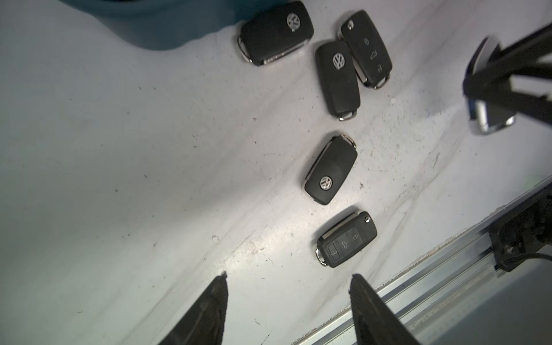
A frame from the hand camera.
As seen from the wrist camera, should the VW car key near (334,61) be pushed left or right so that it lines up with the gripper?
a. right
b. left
b
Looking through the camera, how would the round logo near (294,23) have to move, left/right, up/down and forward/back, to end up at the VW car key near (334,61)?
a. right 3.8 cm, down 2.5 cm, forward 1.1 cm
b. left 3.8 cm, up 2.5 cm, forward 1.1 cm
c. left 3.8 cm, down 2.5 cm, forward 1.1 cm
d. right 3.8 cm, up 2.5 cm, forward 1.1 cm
a
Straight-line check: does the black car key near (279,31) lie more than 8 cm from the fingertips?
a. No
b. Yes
b
